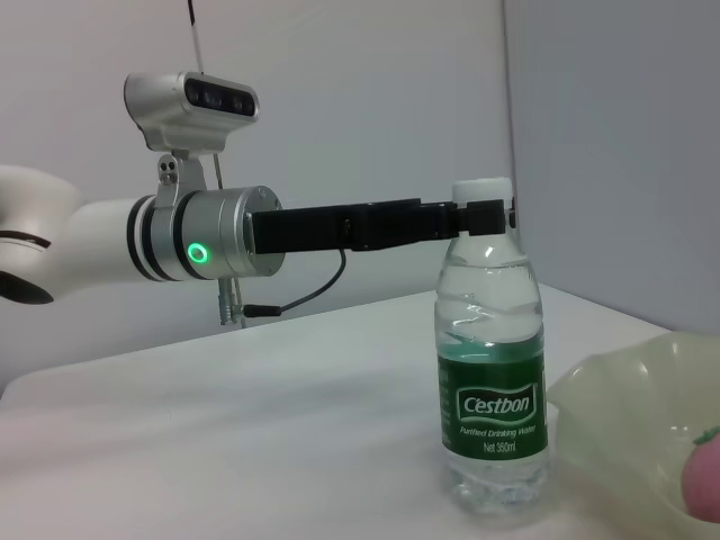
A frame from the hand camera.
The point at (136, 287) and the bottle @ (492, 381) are 52 cm apart.
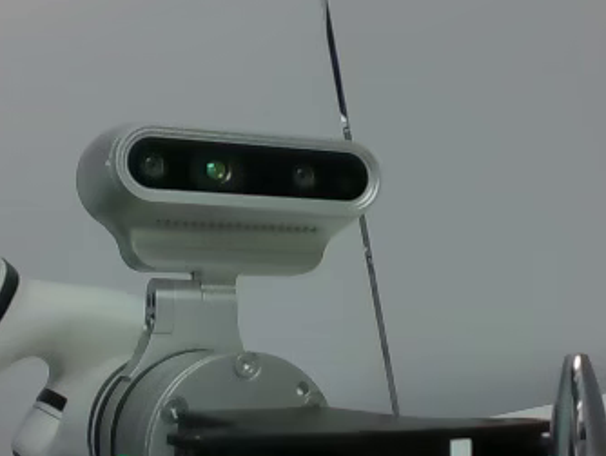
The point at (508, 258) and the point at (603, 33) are 16 cm apart.
